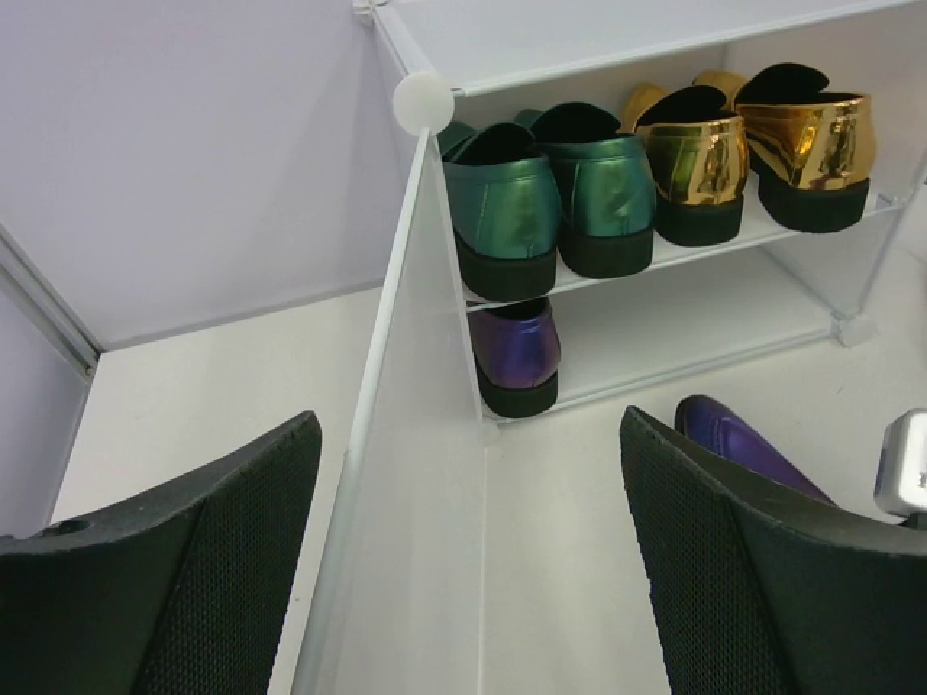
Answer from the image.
[INFO] the glossy green loafer seen at <503, 199> side relative to gripper (left/right): right
[INFO] fingertips to the purple shoe seen at <516, 343> (inches): 13.8
[INFO] fingertips to the gold loafer seen at <808, 133> along approach axis (inches): 13.2
[INFO] jaw tips to the glossy green loafer seen at <503, 199> forward along the tool axis (inches): 10.5
